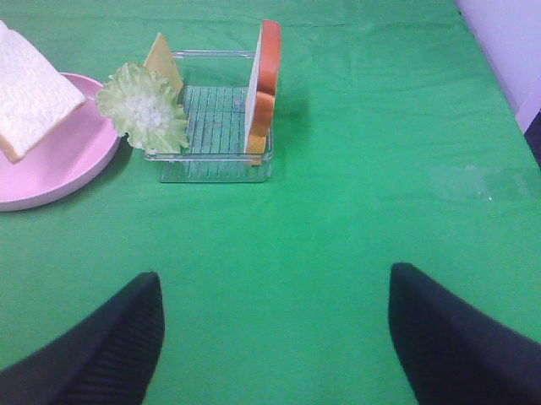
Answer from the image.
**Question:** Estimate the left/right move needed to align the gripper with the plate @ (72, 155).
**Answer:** left: 208 mm

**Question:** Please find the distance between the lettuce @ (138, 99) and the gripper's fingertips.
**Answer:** approx. 374 mm

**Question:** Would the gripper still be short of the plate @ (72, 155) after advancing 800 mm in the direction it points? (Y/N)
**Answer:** N

